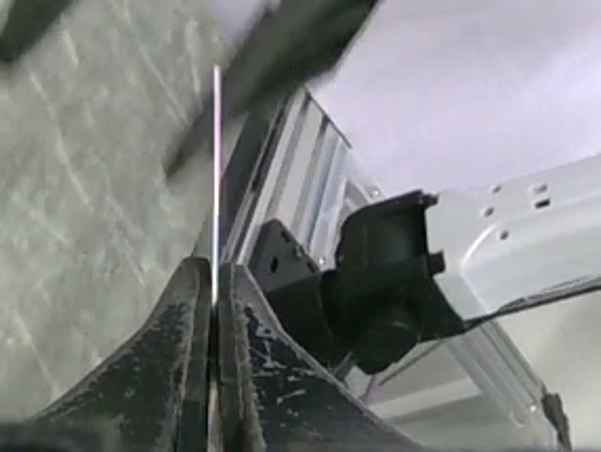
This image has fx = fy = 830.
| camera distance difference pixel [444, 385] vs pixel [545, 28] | 0.214 m |
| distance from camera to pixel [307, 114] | 0.764 m |
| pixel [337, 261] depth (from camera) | 0.511 m |
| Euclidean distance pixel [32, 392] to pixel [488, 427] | 0.663 m |
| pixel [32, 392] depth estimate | 0.398 m |
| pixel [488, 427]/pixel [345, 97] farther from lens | Pixel [488, 427] |
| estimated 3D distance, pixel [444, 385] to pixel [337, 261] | 0.459 m |
